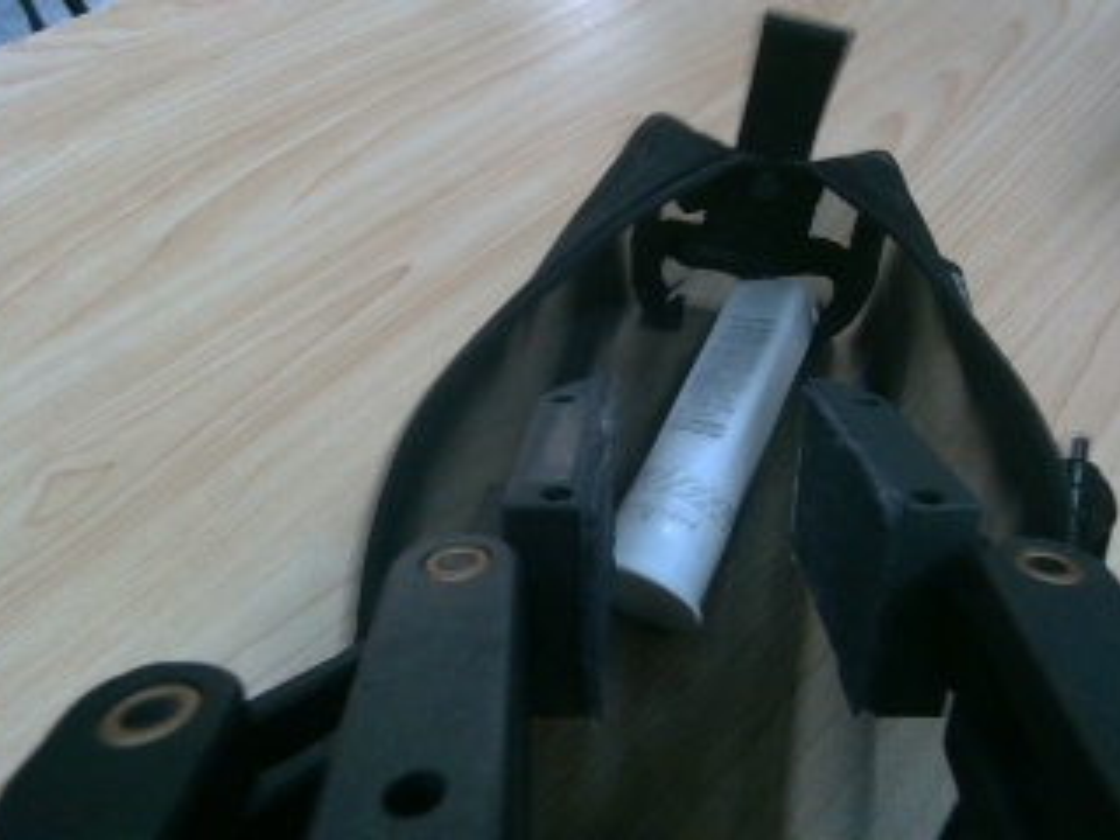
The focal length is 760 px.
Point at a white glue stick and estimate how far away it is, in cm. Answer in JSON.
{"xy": [677, 516], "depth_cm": 16.0}
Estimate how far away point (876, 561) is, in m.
0.08
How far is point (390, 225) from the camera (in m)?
0.23
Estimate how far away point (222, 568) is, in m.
0.17
